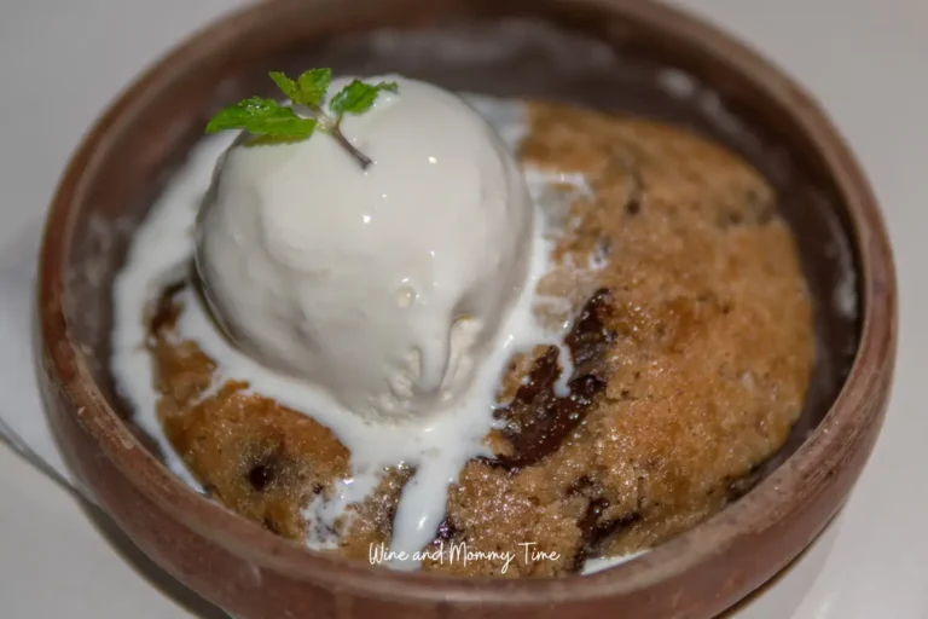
Measured from the camera, the scoop of vanilla ice cream is 25.2 cm away.
Seen from the camera, the melted chocolate chunk at column 541, row 400 lies at a depth of 26.3 cm.
As the crow flies, the surface at column 334, row 365 to the surface at column 415, row 333 is 1.7 cm.
